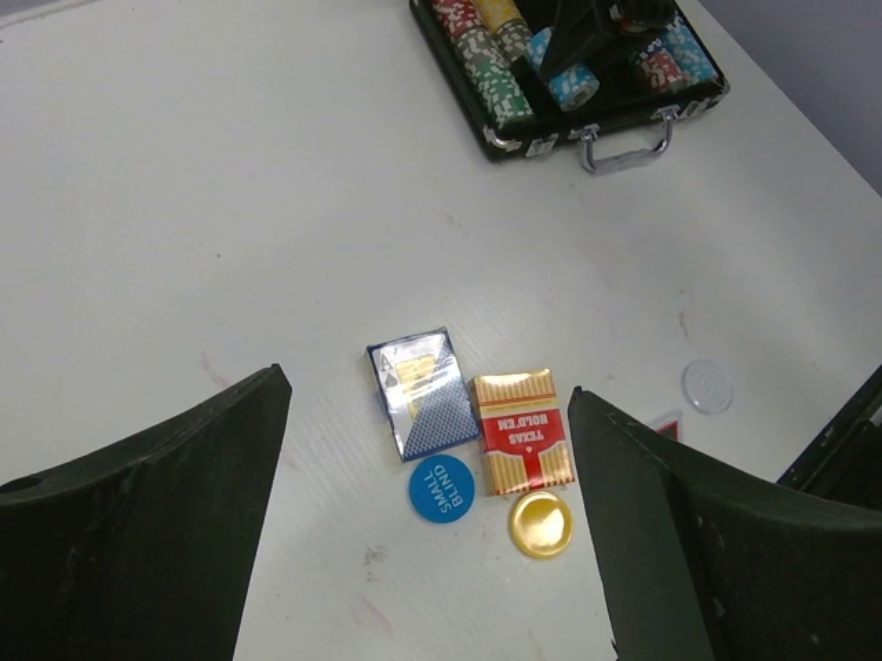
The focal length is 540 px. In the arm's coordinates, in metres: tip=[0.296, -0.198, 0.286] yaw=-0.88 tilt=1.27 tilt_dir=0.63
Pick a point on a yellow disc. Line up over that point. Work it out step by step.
Yellow disc: pixel (540, 519)
Where the gripper would land: (357, 499)
Offset right in the picture ≈ 0.139 m
Offset up in the picture ≈ -0.012 m
Picture right, in the arm's axes = (cos(yaw), sin(yaw)) = (cos(-0.88), sin(-0.88)) = (0.637, -0.771)
Picture up, in the arm's axes = (-sin(yaw), cos(yaw)) = (0.771, 0.637)
Move = offset right × picture right + offset up × picture up = 0.139 × (0.637, -0.771) + (-0.012) × (0.771, 0.637) = (0.079, -0.115) m
Target = tip + move = (0.296, -0.198) + (0.079, -0.115) = (0.375, -0.313) m
Distance to move = √(0.079² + (-0.115)²) = 0.140 m
Already lined up (within 0.02 m)? 0.140 ≥ 0.02, so no
